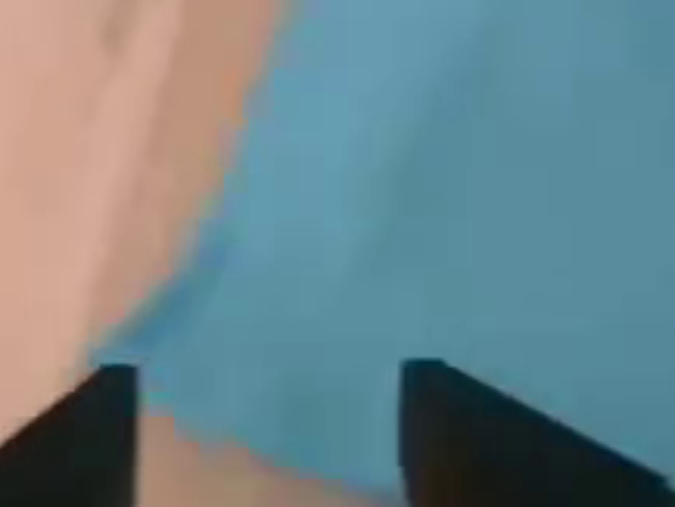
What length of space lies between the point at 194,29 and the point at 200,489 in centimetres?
9.1

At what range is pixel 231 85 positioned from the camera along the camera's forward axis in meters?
0.196

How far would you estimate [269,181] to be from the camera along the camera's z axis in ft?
0.622

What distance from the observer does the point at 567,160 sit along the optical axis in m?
0.175

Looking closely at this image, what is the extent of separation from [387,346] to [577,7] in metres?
0.067

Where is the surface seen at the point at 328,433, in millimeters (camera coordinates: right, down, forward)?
(-2, 31, 176)

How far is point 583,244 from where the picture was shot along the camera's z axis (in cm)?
17.1

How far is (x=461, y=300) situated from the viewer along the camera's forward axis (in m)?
0.175

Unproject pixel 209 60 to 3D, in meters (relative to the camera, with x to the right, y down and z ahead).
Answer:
(-0.026, -0.038, 0.199)

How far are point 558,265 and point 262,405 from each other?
0.056 m

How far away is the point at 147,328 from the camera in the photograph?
0.623ft

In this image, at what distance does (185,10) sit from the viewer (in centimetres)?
20.3

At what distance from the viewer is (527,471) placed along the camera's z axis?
0.081 meters

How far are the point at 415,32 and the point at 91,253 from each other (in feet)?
0.247

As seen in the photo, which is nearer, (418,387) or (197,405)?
(418,387)

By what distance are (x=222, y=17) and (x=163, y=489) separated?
3.65 inches

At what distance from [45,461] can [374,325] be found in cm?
10.5

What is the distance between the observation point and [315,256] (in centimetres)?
18.4

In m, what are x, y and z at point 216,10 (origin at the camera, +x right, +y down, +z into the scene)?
(-0.025, -0.049, 0.201)
